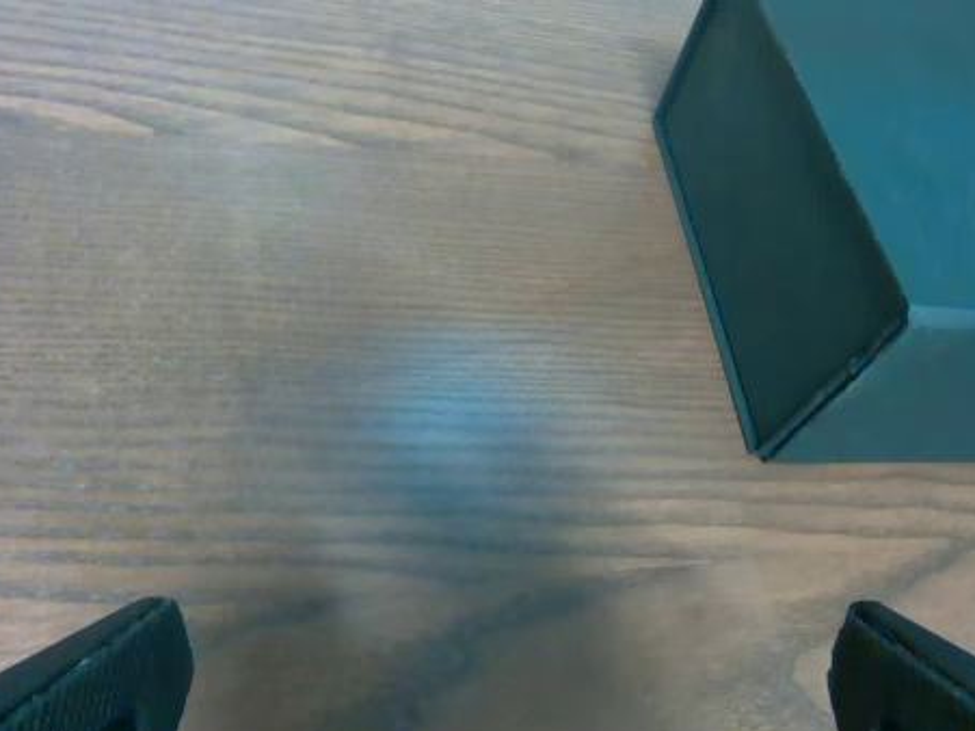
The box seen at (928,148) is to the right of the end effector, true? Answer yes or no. Yes
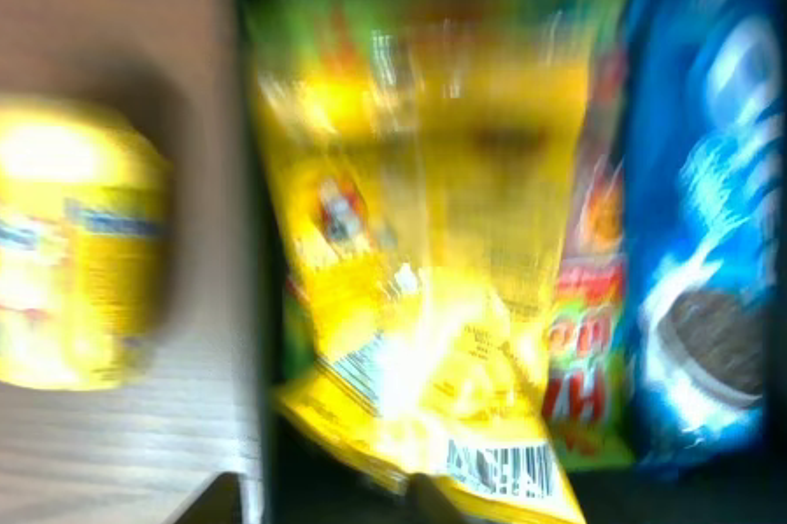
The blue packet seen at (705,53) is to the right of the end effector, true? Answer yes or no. Yes
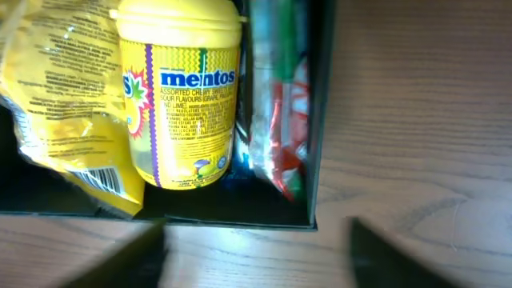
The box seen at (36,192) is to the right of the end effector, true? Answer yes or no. No
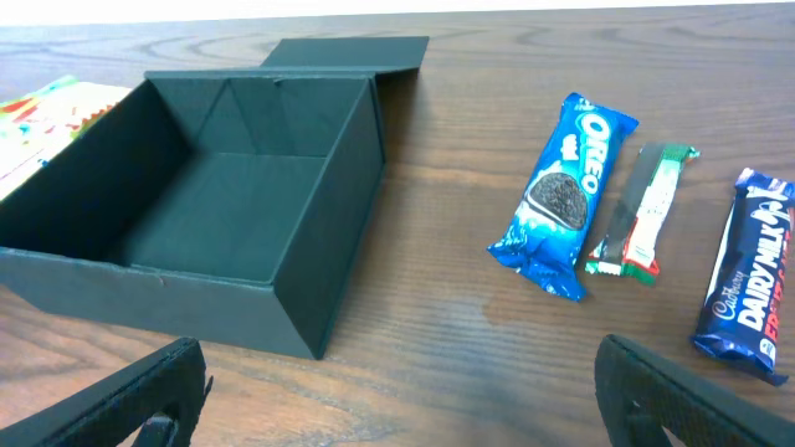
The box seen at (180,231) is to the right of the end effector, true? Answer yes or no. No
